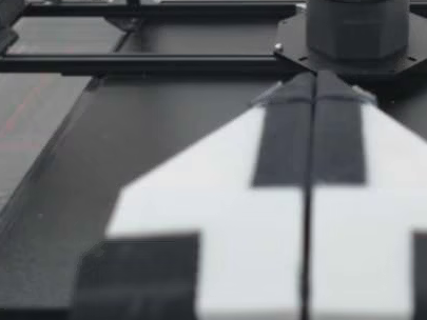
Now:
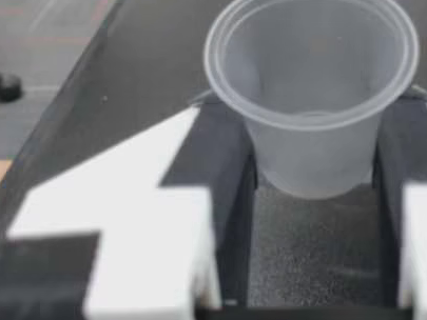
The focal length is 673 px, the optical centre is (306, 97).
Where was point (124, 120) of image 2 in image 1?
[56, 231]
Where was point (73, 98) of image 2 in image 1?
[16, 213]
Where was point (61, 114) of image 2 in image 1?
[7, 225]
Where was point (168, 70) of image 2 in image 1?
[91, 195]
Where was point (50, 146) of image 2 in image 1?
out of view
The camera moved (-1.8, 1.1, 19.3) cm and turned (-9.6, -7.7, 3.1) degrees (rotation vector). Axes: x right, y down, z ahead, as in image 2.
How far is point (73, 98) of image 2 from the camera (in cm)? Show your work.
Match in image 1: (16, 213)
Lens distortion: small
Without the rotation = (16, 213) rotated by (9.6, 7.7, -3.1) degrees = (125, 108)
Disparity in x = 125 - 73 = 52 px
Pixels from centre = 125 - 306 = -181 px
Depth = (focal length · move right - pixels from centre · move ahead) / disparity = (673 · (-1.8) - (-181) · 19.3) / 52 = (-1211.4 - (-3493.3)) / 52 = 2281.9 / 52 = 43.9 cm
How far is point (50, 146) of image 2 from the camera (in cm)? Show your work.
Match in image 1: out of view, so can't triangulate
Depth ≈ 41.0 cm
